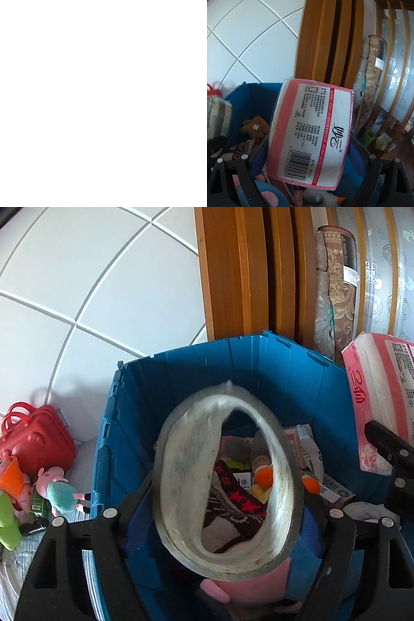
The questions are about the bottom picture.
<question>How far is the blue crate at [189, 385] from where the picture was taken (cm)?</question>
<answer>50.8 centimetres</answer>
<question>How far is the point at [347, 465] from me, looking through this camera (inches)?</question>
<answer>11.5 inches</answer>
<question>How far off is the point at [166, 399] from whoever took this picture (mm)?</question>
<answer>508 millimetres</answer>
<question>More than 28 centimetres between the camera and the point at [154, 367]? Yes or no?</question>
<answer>yes</answer>
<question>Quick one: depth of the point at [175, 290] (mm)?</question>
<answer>564 millimetres</answer>
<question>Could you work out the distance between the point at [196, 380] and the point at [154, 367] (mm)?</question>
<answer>112 millimetres</answer>
